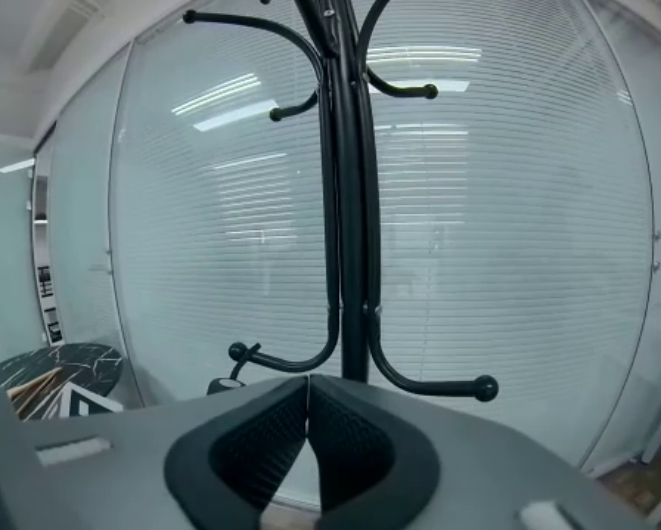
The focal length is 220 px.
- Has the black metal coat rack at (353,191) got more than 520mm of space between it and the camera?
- no
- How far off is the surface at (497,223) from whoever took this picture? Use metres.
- 0.501m
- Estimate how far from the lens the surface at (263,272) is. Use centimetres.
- 65.2cm
